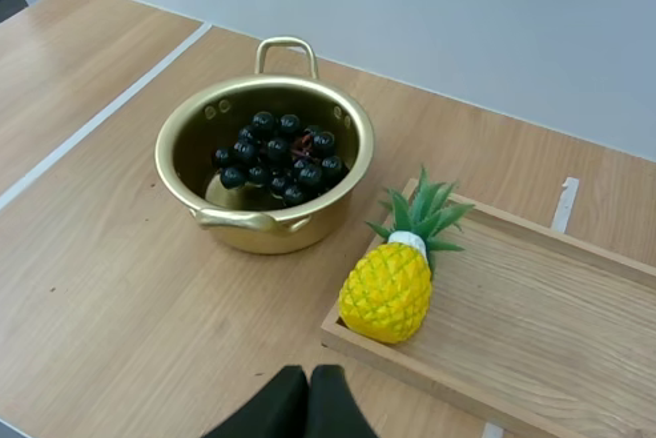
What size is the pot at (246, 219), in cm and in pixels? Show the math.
Real size ≈ 16.1 cm
Edges: (213, 86), (332, 229)
Size in pixels = √((332 - 213)² + (229 - 86)²) = 186 px
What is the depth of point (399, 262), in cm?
33.9
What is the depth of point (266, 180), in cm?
43.4
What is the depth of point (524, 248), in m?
0.421
